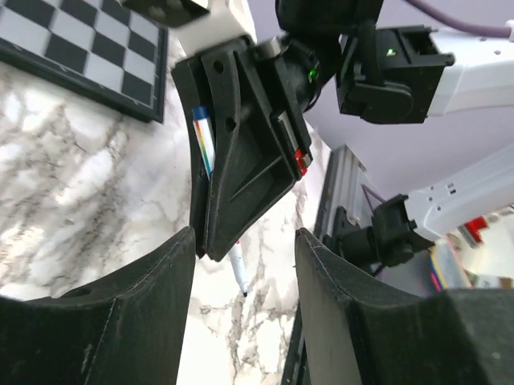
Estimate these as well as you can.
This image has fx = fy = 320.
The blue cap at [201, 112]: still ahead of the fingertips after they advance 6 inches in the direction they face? no
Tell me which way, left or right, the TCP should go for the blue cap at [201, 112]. It's left for the blue cap at [201, 112].
